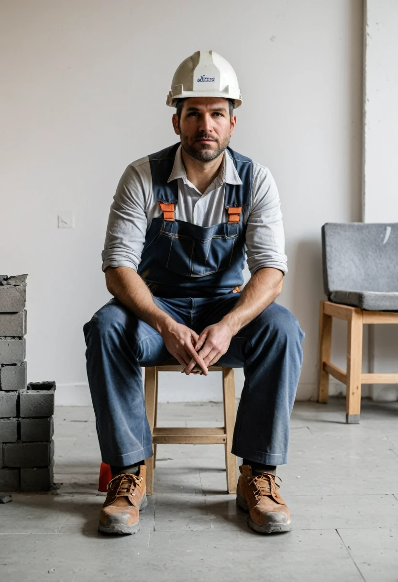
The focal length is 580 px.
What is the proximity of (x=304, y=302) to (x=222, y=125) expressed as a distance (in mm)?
1544

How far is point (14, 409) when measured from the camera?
1.88 metres

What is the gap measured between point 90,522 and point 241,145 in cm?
218

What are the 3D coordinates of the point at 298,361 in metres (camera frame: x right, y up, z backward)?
(0.29, -0.21, -1.71)

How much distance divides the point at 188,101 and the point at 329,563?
143 centimetres

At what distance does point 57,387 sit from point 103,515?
1.67m

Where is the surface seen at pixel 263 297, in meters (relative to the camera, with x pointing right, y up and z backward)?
(0.20, -0.02, -1.79)

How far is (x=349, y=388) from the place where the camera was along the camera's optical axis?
9.12ft

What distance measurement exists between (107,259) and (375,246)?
5.89 feet

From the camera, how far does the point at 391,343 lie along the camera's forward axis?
3.23 m

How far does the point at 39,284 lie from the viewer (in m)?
3.14

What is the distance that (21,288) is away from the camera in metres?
1.88

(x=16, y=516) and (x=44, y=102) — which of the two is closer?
(x=16, y=516)

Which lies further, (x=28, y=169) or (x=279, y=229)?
(x=28, y=169)

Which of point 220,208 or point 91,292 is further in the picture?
point 91,292

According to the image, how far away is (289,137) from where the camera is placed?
318 centimetres

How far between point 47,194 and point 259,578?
2344mm

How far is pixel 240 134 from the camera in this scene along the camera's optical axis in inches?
125

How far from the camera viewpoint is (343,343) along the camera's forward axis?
128 inches

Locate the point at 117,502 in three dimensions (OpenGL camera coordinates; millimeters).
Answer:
(-227, -592, -1622)

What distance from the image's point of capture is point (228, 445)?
6.31 feet
